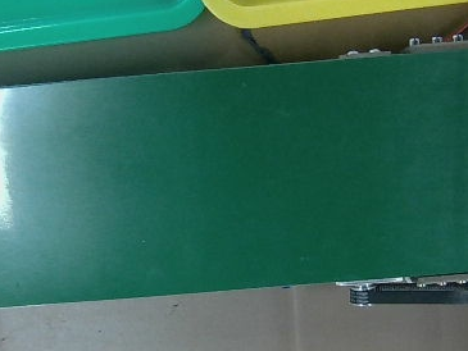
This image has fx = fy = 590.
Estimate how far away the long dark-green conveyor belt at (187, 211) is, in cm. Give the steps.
Real size ≈ 14.5 cm
Endpoints: (182, 73), (190, 291)
Apparent size = √((190 − 182)² + (291 − 73)²) = 218 px
Distance = focal length × real size / apparent size = 590 × 14.5 / 218 = 39.2 cm
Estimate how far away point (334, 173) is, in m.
0.397
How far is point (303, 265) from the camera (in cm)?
40.8
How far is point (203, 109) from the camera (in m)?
0.387
